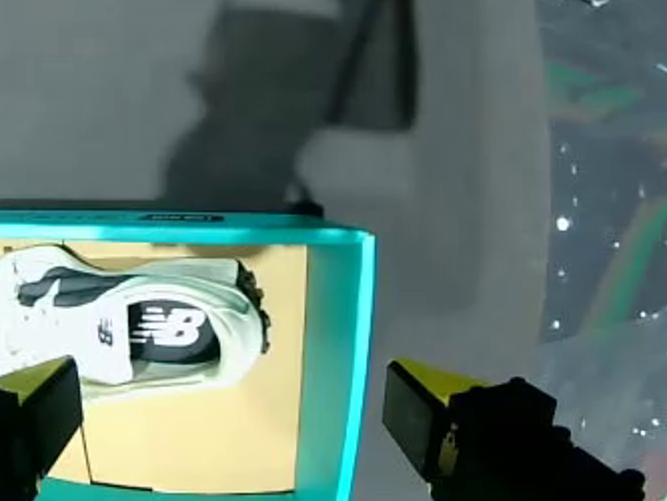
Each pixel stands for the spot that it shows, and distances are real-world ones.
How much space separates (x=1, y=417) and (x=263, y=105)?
1.075 feet

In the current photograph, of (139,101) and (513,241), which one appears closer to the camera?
(139,101)

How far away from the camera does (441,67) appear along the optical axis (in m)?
0.384

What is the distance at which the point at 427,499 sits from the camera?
0.454 m

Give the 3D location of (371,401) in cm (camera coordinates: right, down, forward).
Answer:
(4.2, 15.2, 40.9)

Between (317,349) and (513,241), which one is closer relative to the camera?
(317,349)

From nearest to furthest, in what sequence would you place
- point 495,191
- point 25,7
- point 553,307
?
1. point 25,7
2. point 495,191
3. point 553,307

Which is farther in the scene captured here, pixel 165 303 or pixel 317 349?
pixel 317 349

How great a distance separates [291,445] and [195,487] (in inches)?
4.27

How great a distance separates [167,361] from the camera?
0.970 feet

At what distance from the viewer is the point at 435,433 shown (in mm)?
88

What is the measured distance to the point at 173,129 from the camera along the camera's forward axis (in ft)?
1.068

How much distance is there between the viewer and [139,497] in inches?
13.42

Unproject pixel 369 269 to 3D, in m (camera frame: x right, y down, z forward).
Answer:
(0.020, 0.011, 0.240)

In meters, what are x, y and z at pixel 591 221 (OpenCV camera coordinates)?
(0.995, -0.083, 1.398)

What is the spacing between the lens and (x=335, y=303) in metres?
0.294

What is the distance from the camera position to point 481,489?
0.068m

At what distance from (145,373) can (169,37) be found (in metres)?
0.278

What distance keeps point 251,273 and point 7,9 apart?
34.9 cm

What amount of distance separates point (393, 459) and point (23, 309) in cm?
39.2

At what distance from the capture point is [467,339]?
43.2 centimetres

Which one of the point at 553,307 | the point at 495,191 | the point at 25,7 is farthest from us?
the point at 553,307

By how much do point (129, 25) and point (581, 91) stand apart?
160.8 centimetres
